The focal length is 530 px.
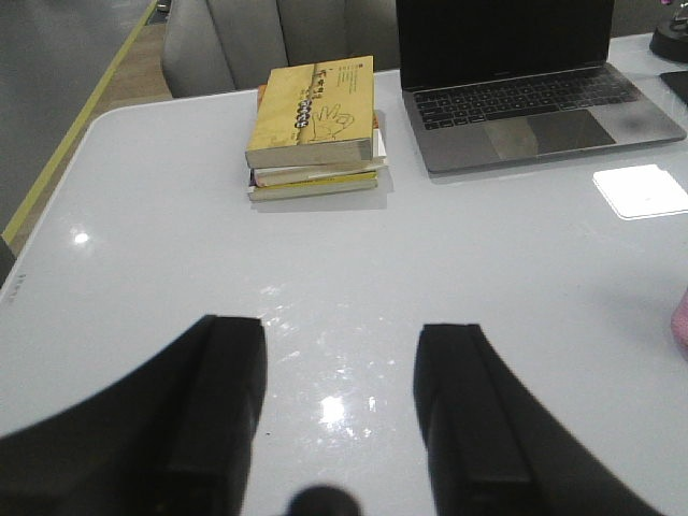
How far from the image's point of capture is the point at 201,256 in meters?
0.565

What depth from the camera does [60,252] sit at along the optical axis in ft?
1.960

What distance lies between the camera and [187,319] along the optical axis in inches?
19.69

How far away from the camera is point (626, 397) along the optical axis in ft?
1.292

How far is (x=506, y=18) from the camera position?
729 mm

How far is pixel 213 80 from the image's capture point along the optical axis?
40.34 inches

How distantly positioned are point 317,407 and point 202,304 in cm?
16.7

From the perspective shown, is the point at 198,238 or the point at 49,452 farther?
the point at 198,238

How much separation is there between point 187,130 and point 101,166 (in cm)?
12.8

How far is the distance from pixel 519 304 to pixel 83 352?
39.6 centimetres

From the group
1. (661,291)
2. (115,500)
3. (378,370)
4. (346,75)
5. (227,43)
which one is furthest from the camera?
(227,43)

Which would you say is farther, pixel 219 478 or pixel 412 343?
pixel 412 343

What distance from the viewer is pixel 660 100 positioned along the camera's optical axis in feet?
2.280

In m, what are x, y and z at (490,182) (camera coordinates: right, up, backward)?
(0.167, 0.059, -0.605)

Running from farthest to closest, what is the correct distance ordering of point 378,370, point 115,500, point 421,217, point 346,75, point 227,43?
point 227,43 > point 346,75 > point 421,217 > point 378,370 > point 115,500

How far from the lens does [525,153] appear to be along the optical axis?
2.050 feet

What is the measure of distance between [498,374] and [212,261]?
0.492 metres

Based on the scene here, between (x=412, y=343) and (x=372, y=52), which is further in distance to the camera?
(x=372, y=52)

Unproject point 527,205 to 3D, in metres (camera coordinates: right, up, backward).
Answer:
(0.196, 0.030, -0.568)

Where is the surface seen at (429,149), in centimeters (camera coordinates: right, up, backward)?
(10.5, 10.4, -65.4)

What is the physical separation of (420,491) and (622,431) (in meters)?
0.150

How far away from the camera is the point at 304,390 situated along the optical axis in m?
0.426

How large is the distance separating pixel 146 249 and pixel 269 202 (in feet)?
0.478
